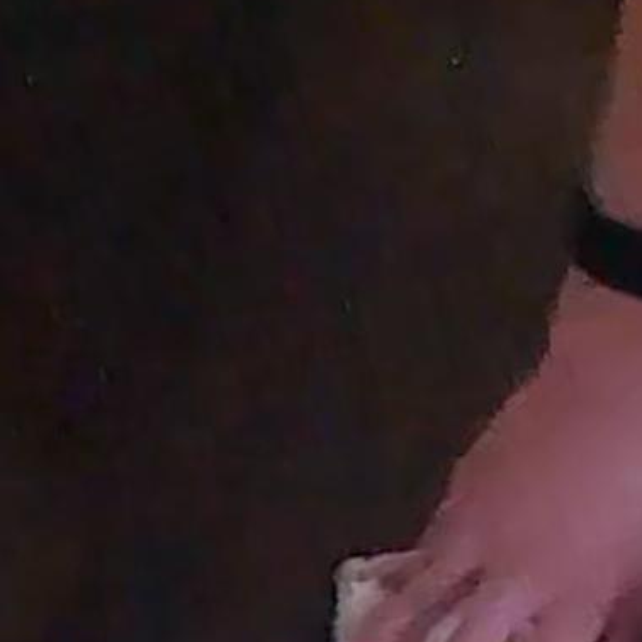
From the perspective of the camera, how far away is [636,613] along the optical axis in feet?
1.696

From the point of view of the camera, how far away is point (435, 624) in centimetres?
52.7

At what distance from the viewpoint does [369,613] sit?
547 millimetres

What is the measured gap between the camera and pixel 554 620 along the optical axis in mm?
515

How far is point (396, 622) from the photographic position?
537mm
